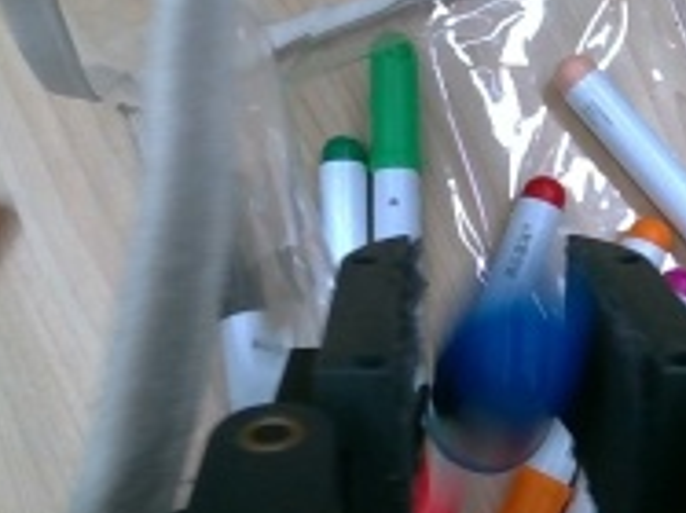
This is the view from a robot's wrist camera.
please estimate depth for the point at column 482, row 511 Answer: 24.5 centimeters
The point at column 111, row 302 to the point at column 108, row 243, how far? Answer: 1.9 centimeters
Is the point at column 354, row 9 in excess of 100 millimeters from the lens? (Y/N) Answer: Y
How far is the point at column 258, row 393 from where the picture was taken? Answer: 24.2 centimeters
